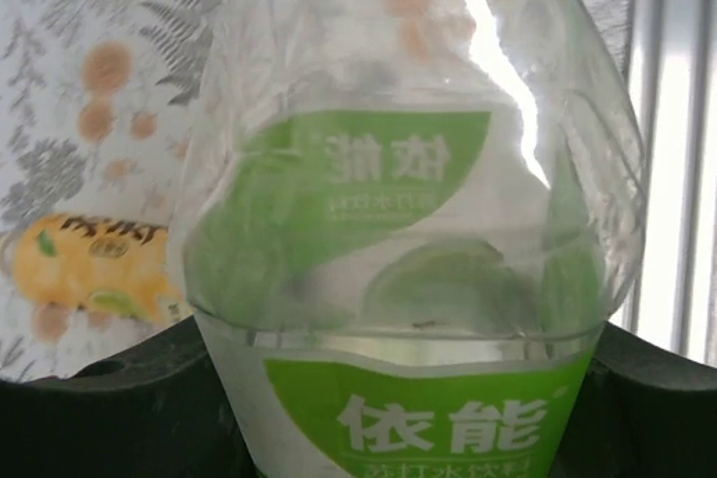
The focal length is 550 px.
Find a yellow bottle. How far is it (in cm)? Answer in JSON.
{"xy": [97, 266], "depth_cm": 32.1}
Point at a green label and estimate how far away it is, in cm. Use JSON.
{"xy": [455, 443], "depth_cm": 7.2}
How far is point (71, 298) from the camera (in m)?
0.33
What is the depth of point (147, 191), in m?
0.39
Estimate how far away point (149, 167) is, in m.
0.39
